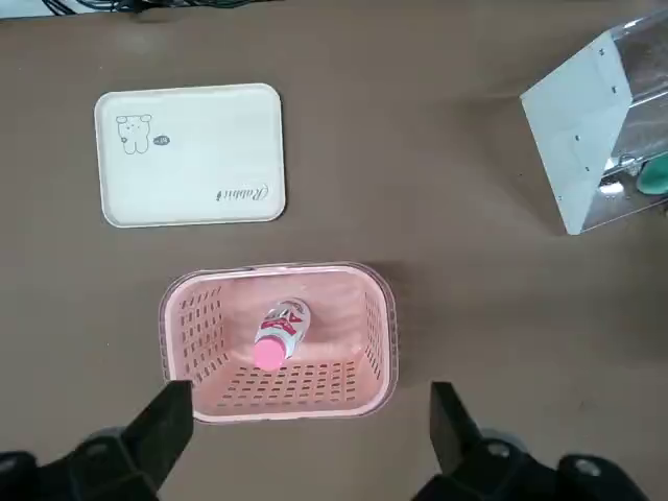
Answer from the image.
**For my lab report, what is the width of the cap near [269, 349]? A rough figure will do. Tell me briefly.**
Looks like 4 centimetres.

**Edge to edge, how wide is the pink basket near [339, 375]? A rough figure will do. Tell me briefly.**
20 centimetres or so.

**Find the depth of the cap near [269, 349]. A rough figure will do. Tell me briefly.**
Around 48 centimetres.

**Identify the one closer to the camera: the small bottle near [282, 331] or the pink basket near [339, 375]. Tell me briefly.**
It's the small bottle.

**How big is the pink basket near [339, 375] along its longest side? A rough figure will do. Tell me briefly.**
Estimated 30 centimetres.

